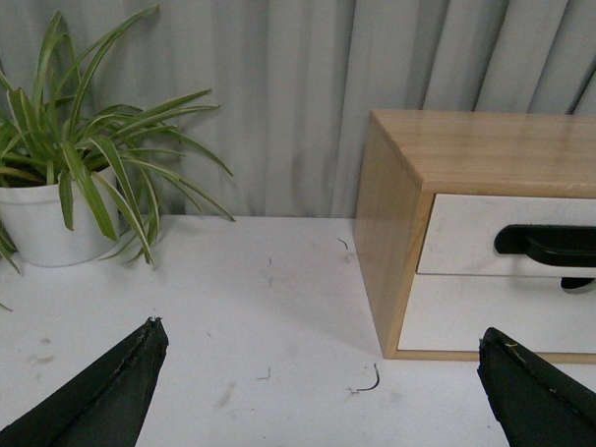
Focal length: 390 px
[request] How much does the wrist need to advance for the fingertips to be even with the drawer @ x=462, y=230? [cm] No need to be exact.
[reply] 22 cm
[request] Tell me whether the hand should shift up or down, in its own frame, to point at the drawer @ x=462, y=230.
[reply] down
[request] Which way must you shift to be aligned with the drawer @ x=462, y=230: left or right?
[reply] right
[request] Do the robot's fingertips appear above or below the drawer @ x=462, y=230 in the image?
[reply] below
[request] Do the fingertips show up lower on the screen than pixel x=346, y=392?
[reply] no
